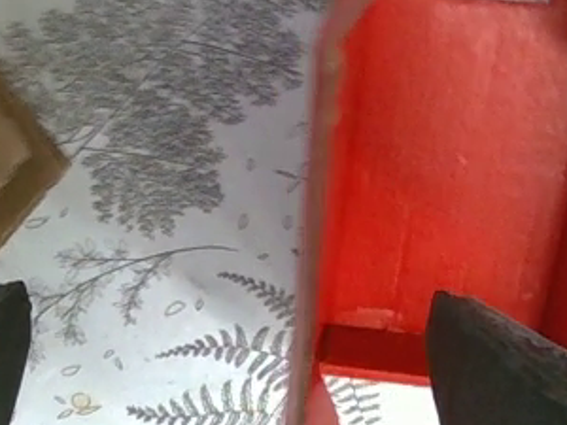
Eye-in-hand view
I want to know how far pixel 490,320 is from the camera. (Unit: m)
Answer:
0.126 meters.
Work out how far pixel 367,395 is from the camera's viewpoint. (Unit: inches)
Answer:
12.2 inches.
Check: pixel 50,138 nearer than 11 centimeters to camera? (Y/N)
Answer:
N.
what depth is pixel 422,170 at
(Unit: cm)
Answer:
27.4 centimeters.
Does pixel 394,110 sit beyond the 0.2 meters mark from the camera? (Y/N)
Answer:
Y.
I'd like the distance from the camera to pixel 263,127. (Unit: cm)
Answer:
27.2 centimeters.
